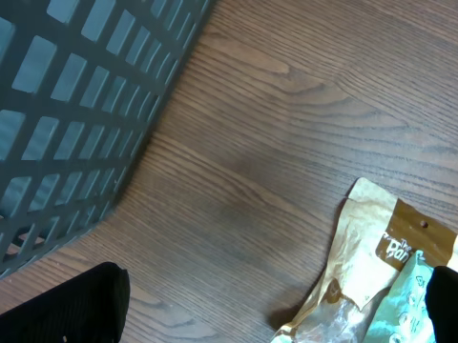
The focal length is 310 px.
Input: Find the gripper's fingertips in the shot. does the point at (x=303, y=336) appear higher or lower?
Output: lower
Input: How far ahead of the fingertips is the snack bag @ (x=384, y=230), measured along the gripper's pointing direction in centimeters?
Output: approx. 16.6 cm
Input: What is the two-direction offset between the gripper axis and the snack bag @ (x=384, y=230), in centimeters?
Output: 10.4 cm right / 10.3 cm down
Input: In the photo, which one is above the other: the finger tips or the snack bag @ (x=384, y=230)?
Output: the snack bag @ (x=384, y=230)
